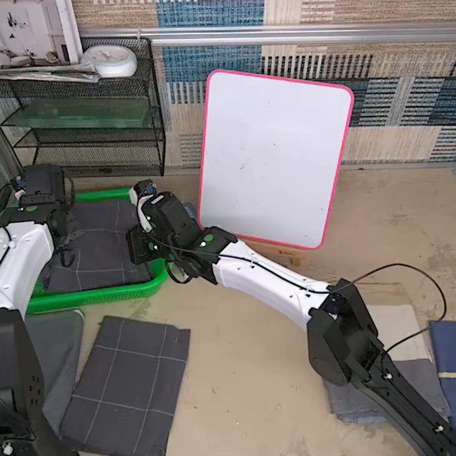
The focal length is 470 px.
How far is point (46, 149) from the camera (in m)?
1.207
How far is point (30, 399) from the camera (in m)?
0.491
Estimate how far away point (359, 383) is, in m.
0.644
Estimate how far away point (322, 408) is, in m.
0.848
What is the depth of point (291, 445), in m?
0.815
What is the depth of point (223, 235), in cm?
75.1
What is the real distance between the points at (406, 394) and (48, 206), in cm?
56.9
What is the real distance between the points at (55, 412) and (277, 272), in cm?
48.0
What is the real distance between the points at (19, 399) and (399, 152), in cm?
108.2
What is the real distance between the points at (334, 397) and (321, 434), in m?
0.067
